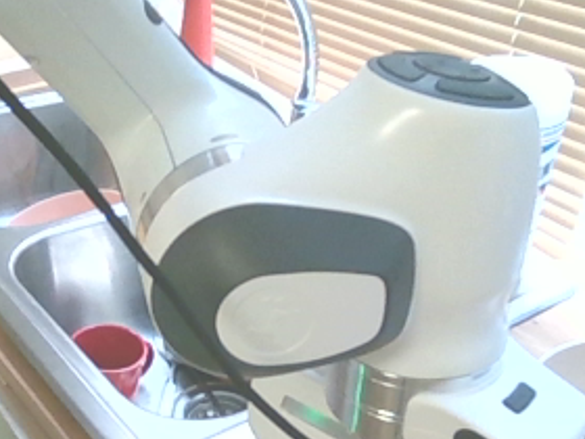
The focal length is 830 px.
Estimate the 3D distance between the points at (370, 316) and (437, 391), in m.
0.07
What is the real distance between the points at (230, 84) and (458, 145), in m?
0.14
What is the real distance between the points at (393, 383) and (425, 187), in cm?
10.0
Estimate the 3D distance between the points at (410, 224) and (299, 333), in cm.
6.2
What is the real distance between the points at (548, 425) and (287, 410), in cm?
15.2
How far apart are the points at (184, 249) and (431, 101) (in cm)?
11.0
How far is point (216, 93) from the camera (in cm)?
40.9
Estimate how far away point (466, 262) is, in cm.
34.5
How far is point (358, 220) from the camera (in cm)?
32.5
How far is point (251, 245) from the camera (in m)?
0.32
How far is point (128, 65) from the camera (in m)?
0.39
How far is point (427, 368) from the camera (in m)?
0.38
